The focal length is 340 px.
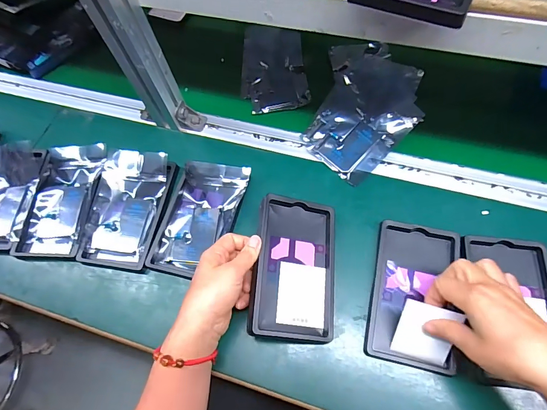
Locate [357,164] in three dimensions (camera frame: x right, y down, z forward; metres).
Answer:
(0.117, -0.056, 0.468)

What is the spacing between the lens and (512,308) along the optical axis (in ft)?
0.94

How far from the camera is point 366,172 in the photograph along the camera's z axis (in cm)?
47.0

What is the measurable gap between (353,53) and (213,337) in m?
0.47

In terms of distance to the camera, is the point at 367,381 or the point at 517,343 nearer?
the point at 517,343

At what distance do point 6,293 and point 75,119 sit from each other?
28.0cm

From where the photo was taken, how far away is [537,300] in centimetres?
38.0

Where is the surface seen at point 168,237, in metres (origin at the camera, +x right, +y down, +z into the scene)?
(-0.139, 0.043, 0.446)

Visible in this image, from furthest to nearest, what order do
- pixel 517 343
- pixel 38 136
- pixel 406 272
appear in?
pixel 38 136
pixel 406 272
pixel 517 343

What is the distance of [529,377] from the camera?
0.857ft

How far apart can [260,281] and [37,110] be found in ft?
1.60

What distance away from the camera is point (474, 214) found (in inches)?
17.05

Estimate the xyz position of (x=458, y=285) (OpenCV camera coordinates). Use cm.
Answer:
(17.2, 7.5, 31.4)

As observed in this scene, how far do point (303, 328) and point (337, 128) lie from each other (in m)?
0.28

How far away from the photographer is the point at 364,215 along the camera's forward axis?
1.465 ft

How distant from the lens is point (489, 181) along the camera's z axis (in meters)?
0.46

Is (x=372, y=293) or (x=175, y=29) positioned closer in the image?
(x=372, y=293)

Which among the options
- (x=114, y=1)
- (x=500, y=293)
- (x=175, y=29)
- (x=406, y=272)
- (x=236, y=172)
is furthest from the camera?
(x=175, y=29)

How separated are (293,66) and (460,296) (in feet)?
1.40

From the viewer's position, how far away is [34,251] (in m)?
0.46

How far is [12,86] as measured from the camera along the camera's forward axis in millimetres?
603

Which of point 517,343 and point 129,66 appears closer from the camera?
point 517,343

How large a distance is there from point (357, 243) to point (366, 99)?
0.21 metres
